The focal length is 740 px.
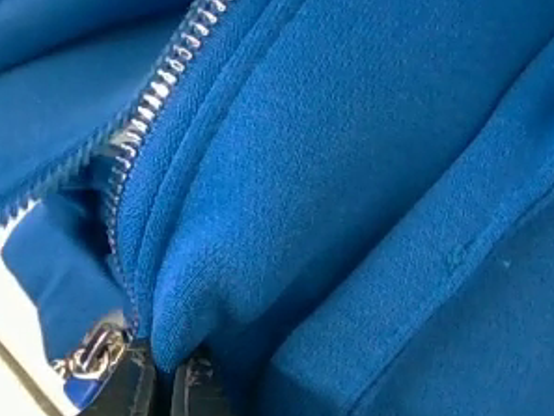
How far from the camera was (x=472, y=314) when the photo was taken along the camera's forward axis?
0.462 feet

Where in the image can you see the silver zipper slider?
(90,353)

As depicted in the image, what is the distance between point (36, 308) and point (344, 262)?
25.5 centimetres

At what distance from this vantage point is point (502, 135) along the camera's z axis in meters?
0.137

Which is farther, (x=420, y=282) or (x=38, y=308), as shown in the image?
(x=38, y=308)

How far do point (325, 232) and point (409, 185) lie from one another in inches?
0.73

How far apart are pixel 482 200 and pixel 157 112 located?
0.194 ft

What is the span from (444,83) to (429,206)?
0.022m

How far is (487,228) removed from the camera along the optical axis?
5.22 inches

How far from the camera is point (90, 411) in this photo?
99mm

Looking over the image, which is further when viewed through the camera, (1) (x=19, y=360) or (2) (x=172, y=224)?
(1) (x=19, y=360)

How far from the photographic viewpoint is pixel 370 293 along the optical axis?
0.133 meters

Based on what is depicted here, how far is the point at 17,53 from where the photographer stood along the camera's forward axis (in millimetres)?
148

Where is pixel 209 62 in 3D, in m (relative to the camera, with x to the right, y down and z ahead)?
(-0.011, -0.024, 0.122)

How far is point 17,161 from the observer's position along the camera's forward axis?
13.4cm

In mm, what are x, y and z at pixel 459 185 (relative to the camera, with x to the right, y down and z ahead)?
(32, -4, 136)

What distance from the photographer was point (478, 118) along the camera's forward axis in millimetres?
139

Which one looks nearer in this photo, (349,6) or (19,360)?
(349,6)
